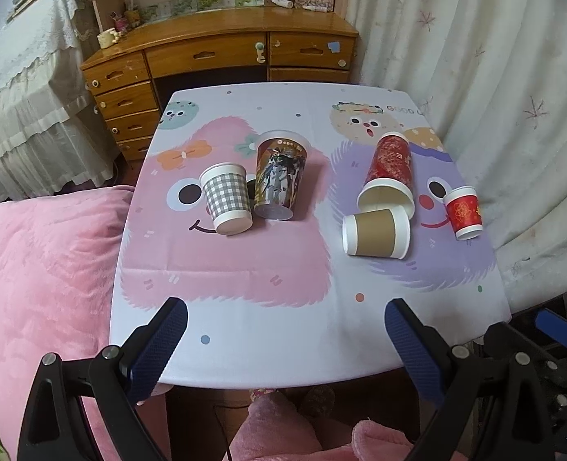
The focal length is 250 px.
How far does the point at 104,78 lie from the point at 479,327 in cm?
150.3

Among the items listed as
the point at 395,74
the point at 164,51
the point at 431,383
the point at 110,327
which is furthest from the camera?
the point at 164,51

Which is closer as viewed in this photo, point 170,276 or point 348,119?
point 170,276

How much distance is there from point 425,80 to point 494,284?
56.3 centimetres

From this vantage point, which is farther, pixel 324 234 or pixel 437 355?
pixel 324 234

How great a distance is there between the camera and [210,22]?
790 millimetres

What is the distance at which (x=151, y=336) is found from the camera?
3.21 inches

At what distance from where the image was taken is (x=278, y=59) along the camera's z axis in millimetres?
857

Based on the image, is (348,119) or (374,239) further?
(348,119)

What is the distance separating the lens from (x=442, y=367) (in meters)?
0.061

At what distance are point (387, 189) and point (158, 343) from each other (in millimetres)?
332

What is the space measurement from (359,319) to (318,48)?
992mm

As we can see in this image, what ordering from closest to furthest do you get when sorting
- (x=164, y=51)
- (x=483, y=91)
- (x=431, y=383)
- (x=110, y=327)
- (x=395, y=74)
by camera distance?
(x=431, y=383) → (x=110, y=327) → (x=483, y=91) → (x=395, y=74) → (x=164, y=51)

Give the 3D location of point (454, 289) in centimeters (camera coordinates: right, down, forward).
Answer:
(28.6, 10.0, 34.3)

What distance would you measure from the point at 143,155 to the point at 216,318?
1306 mm

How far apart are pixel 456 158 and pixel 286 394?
0.967 m

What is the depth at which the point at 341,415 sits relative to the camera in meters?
0.781

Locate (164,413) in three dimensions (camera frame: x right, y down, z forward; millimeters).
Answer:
(-455, 696, 686)

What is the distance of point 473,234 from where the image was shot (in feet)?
1.180

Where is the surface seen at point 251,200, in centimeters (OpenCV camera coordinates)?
(-5.0, -4.5, 38.1)

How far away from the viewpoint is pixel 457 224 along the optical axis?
1.201 ft

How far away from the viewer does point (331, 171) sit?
1.462 feet

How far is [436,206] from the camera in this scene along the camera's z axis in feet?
1.382
